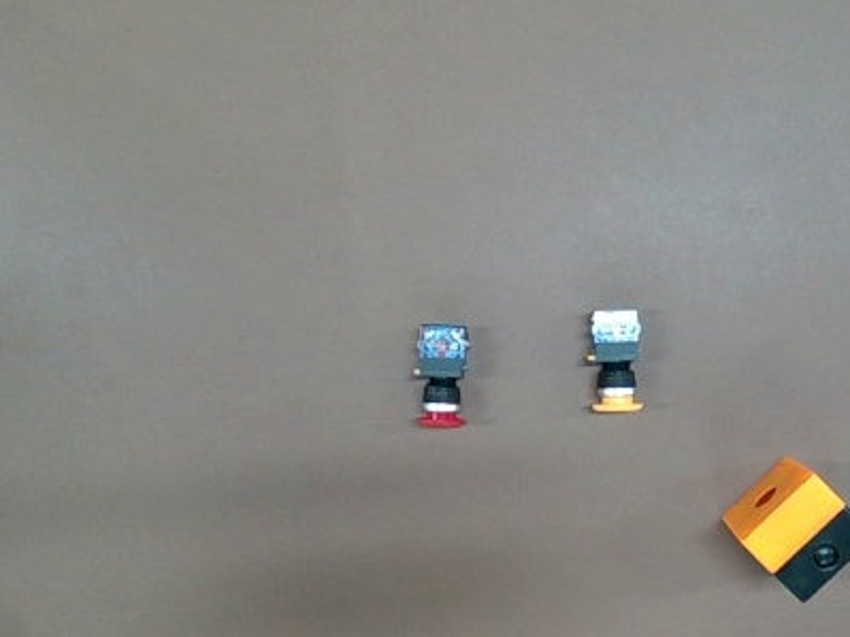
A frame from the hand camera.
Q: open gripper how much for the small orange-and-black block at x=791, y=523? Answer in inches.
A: 3.4 in
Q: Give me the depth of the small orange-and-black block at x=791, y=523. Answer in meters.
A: 0.579 m
